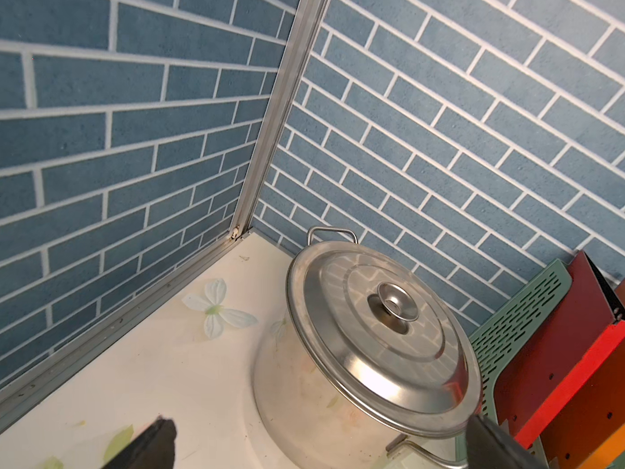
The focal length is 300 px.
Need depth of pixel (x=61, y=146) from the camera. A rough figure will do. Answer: About 26 centimeters from the camera.
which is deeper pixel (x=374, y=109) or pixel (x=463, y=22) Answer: Pixel (x=374, y=109) is the more distant one.
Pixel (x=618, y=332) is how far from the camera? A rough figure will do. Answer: Roughly 31 centimeters.
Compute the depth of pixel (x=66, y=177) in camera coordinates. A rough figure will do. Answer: I'd estimate 28 centimeters.
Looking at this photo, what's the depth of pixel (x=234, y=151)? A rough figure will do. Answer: It's 54 centimeters away.
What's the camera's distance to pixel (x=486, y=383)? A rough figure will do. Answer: Somewhere near 49 centimeters.
